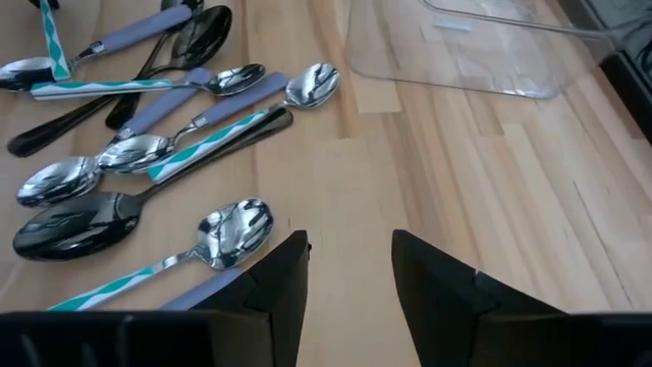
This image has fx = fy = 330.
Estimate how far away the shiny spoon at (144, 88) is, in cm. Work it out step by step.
Real size ~ 17.6 cm
Endpoints: (35, 98), (260, 78)
Apparent size = sqrt((260 - 35)**2 + (98 - 78)**2) = 226 px
Depth = focal length * real size / apparent size = 330 * 17.6 / 226 = 25.7 cm
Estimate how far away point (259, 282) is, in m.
0.067
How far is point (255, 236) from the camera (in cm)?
22.3
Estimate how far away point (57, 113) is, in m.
0.262
